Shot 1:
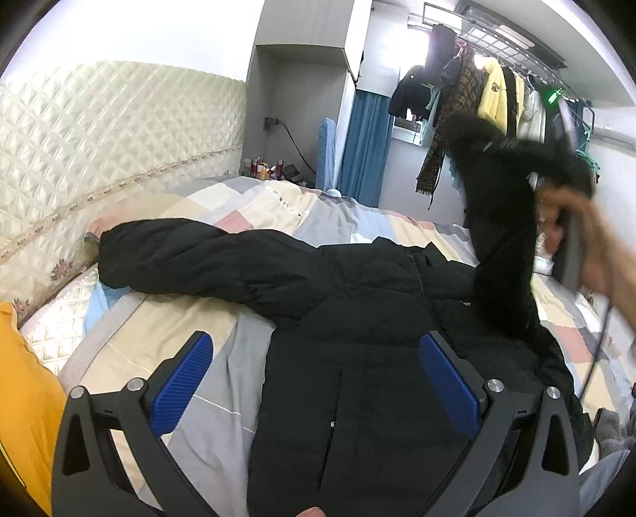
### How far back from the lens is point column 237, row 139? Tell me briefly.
98.4cm from the camera.

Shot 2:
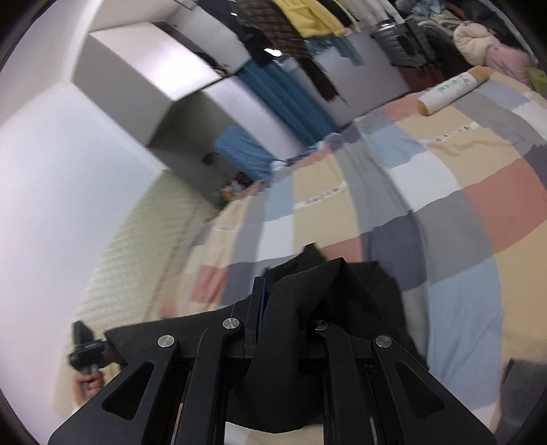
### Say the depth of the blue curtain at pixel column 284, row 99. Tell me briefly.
Depth: 178.9cm.

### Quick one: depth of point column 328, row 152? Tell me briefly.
81.4cm from the camera.

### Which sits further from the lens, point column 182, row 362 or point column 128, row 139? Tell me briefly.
It would be point column 128, row 139.

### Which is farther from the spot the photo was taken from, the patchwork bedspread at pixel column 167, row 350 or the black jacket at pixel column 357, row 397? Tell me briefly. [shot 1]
The patchwork bedspread is deeper.

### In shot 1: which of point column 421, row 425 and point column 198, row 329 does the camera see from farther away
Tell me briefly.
Point column 198, row 329 is farther.

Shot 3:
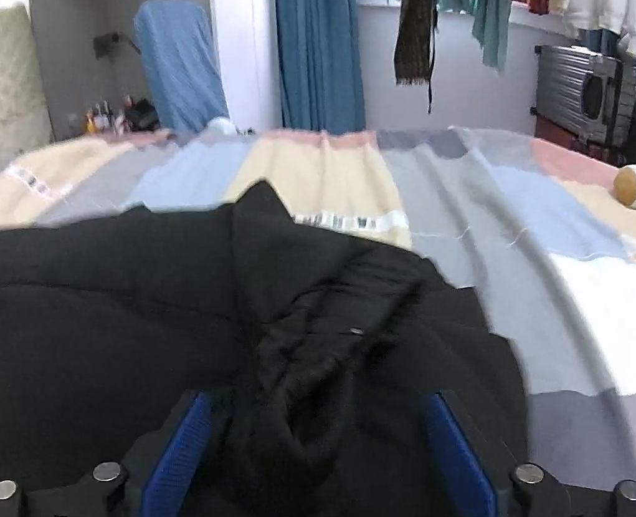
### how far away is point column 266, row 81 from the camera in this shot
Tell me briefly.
It's roughly 159.9cm from the lens.

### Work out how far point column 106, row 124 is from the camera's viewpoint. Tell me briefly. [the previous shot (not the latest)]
About 104.9cm from the camera.

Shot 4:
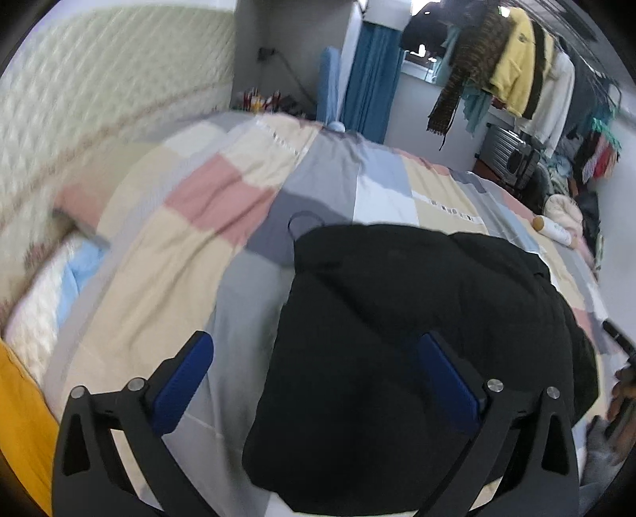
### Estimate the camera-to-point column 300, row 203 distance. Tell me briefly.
Point column 300, row 203 sits about 45.9cm away.

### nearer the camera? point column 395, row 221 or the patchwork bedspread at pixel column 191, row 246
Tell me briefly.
The nearer one is the patchwork bedspread at pixel column 191, row 246.

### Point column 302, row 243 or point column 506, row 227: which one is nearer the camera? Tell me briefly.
That would be point column 302, row 243.

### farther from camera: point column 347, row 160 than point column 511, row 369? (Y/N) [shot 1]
Y

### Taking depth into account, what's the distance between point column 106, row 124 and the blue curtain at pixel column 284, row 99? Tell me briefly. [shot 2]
Somewhere around 161.1cm.

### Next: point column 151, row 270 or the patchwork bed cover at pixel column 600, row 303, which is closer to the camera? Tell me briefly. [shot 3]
point column 151, row 270

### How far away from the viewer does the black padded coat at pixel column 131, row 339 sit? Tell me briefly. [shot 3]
13.8cm from the camera.

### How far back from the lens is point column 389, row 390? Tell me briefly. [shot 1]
The camera is 25.5cm from point column 389, row 390.

